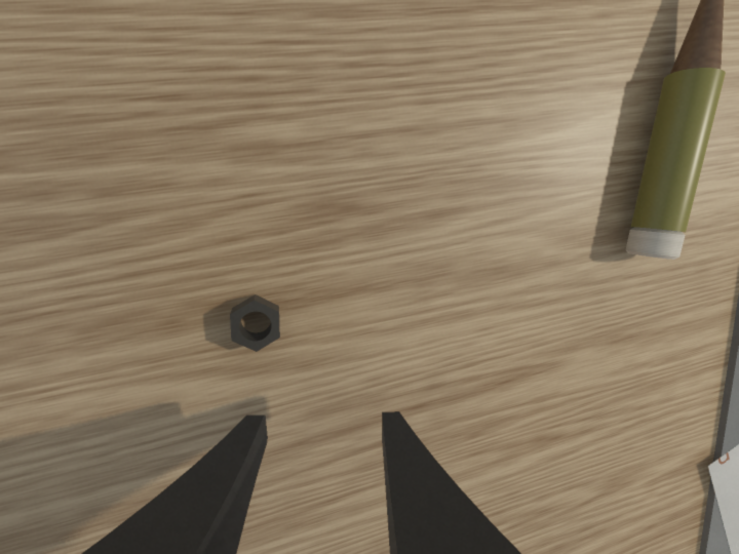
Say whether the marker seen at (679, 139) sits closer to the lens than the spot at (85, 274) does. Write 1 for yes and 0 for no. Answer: 0
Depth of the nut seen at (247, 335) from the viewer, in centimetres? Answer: 10.8 cm
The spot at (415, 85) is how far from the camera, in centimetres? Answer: 11.0 cm
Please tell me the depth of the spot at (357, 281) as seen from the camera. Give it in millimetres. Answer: 117 mm
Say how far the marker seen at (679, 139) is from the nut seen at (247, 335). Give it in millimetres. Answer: 143 mm
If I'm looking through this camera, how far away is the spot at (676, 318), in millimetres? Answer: 152 mm
